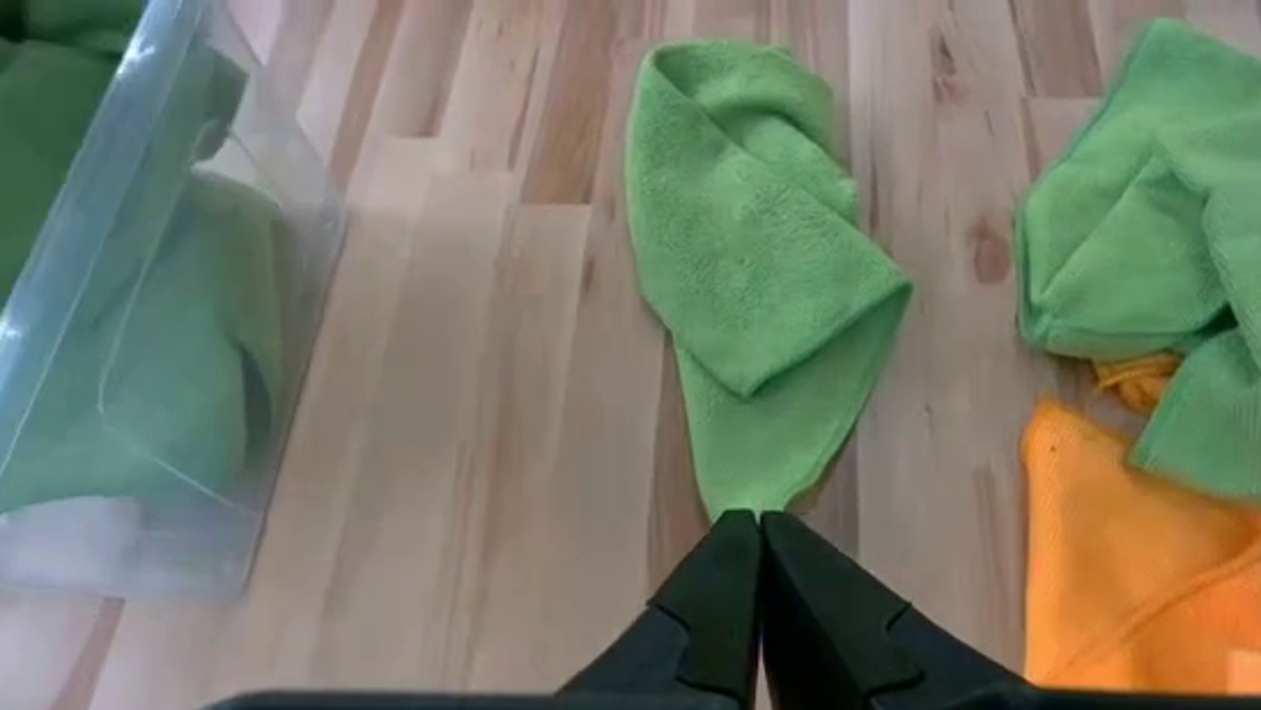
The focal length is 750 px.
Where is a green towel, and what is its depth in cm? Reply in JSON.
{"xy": [775, 290], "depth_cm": 32.7}
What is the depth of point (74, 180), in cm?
21.3
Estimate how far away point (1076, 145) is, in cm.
37.0
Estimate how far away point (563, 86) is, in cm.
41.5
